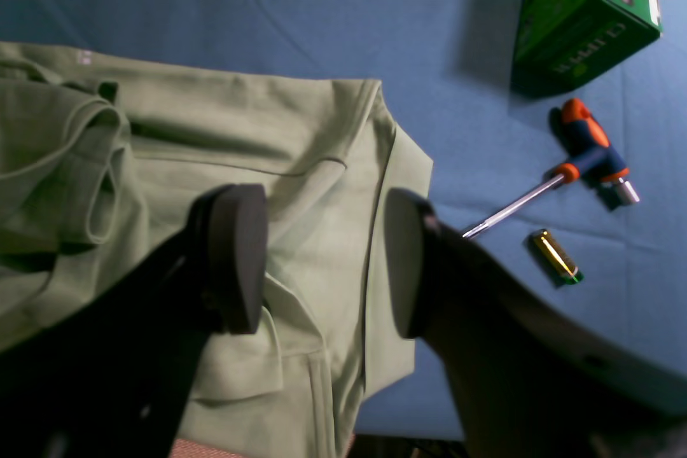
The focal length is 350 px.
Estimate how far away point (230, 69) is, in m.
0.24
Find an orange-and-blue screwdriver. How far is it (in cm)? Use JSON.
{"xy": [589, 156], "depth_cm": 29.4}
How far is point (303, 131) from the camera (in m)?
0.24
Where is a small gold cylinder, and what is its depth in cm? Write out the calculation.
Pixel: (554, 256)
Endpoints: (536, 232), (577, 282)
Apparent span = sqrt((577 - 536)^2 + (282 - 232)^2) = 65 px
True span: about 5.1 cm
Distance from the camera = focal length * true span / apparent span = 350 * 5.1 / 65 = 27.5 cm
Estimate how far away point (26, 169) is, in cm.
16.1
